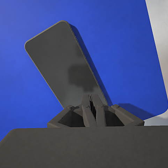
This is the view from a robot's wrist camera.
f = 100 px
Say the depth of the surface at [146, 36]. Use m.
0.140m.

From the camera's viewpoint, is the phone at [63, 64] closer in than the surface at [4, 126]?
Yes.

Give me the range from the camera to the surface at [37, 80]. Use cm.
16.1cm.

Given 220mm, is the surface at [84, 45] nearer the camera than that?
Yes.

